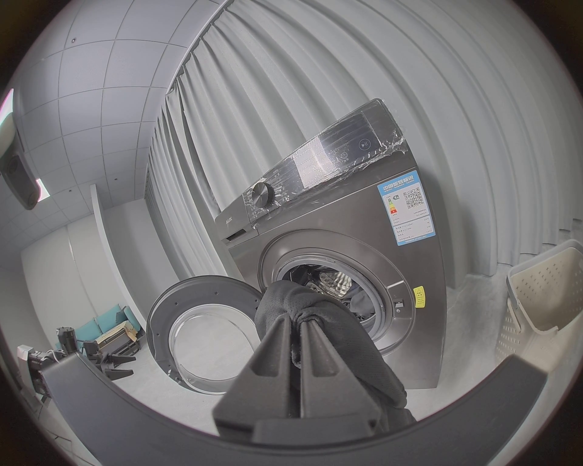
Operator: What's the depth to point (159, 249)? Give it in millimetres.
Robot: Looks like 3092 millimetres.
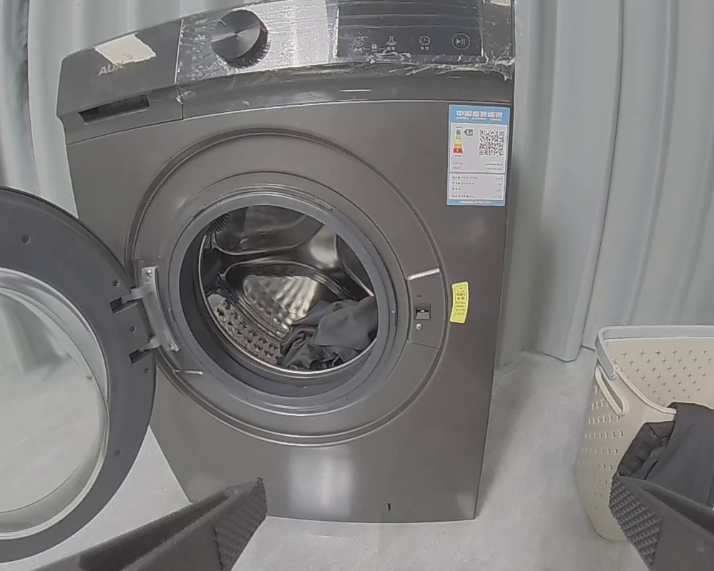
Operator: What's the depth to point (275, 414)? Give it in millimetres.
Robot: Looks like 571 millimetres.
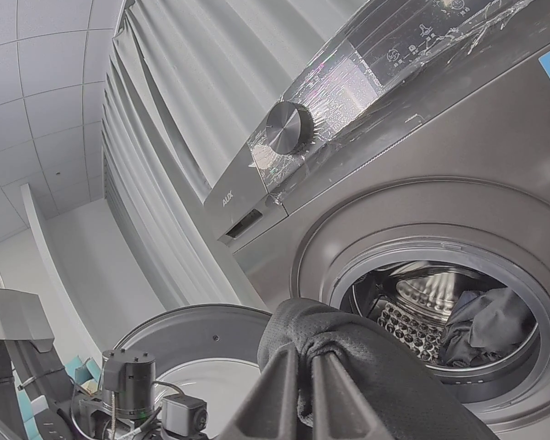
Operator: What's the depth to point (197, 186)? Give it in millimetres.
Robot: Looks like 1394 millimetres.
